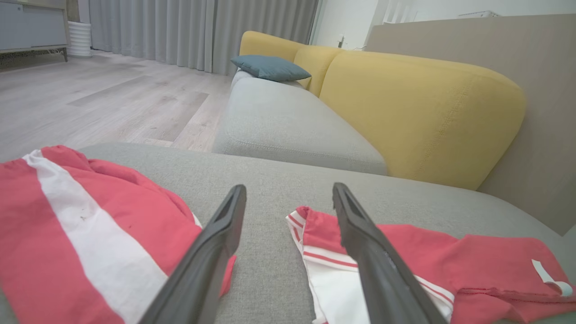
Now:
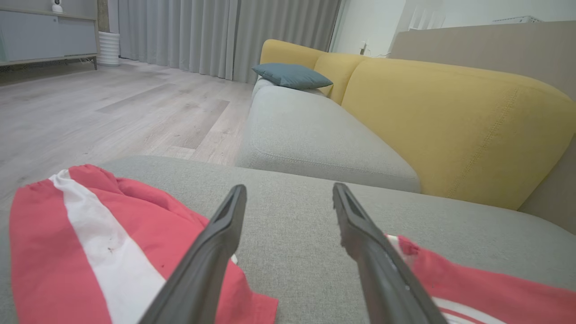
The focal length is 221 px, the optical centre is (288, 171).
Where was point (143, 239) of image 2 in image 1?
[113, 208]
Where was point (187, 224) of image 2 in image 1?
[154, 195]
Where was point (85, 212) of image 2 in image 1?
[58, 185]
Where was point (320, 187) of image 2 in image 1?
[288, 169]
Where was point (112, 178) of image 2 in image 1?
[84, 158]
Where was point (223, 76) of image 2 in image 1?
[202, 69]
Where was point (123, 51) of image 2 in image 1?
[95, 42]
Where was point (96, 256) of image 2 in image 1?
[70, 223]
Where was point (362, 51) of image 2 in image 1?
[339, 44]
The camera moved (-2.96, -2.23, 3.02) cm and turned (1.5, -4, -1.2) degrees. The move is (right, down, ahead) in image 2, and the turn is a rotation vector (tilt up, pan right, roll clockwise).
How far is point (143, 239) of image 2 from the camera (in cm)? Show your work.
Match in image 1: (113, 208)
Lens distortion: small
Corrected for the turn = (113, 208) rotated by (-1.5, 4, 1.2) degrees = (135, 209)
Parallax in y = 209 - 239 = -30 px
Pixels from centre = 209 - 171 = 38 px
Depth = (focal length * move down - pixels from centre * move ahead) / parallax = (221 * (-2.23) - 38 * 3.02) / (-30) = (-492.83 - 114.76) / (-30) = -607.59 / (-30) = 20.3 cm
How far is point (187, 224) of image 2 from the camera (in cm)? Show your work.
Match in image 1: (154, 195)
Lens distortion: small
Corrected for the turn = (154, 195) rotated by (-1.5, 4, 1.2) degrees = (173, 197)
Parallax in y = 197 - 224 = -27 px
Pixels from centre = 197 - 171 = 26 px
Depth = (focal length * move down - pixels from centre * move ahead) / parallax = (221 * (-2.23) - 26 * 3.02) / (-27) = (-492.83 - 78.52) / (-27) = -571.35 / (-27) = 21.2 cm
